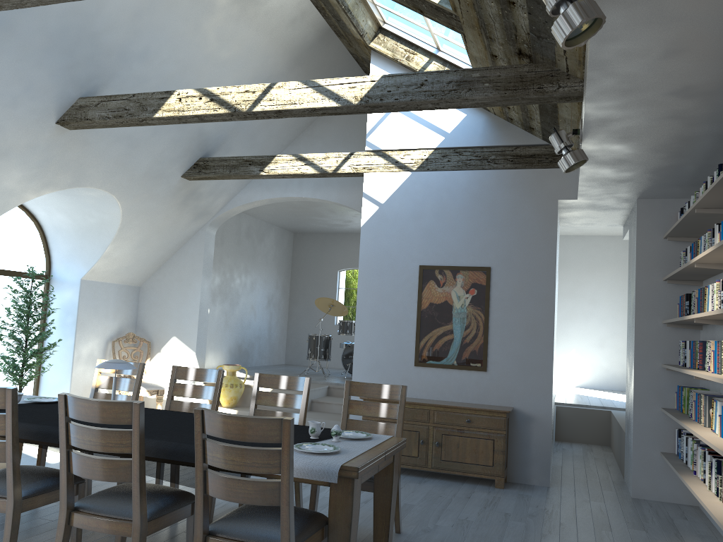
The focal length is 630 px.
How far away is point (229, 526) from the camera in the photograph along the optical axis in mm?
2782

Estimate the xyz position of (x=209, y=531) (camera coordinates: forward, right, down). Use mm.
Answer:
(2796, -679, 1165)

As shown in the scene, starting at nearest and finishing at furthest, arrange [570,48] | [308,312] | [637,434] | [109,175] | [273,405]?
1. [570,48]
2. [273,405]
3. [637,434]
4. [109,175]
5. [308,312]

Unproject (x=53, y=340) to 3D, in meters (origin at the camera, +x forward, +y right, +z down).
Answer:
(8.04, -3.96, 0.89)

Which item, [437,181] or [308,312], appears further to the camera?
[308,312]

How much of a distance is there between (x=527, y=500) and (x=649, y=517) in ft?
3.16

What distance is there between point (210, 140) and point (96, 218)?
1711 mm

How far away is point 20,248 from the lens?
25.4 feet

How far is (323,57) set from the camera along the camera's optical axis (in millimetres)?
7507

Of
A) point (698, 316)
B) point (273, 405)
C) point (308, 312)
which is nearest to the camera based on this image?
point (698, 316)

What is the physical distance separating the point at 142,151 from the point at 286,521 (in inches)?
205

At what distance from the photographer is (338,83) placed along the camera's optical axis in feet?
16.0

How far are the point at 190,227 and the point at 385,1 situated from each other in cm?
415

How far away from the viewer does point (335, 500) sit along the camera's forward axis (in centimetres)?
302

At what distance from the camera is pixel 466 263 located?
6398mm

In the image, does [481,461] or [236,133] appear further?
[236,133]

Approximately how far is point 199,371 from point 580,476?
4.06 m

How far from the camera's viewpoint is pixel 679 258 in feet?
19.0

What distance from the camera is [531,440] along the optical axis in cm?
603

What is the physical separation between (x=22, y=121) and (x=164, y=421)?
3260 mm

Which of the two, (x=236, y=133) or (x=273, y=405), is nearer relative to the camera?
(x=273, y=405)

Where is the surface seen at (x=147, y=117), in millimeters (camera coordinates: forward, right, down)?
(5416, -1848, -1328)

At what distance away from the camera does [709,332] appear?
210 inches
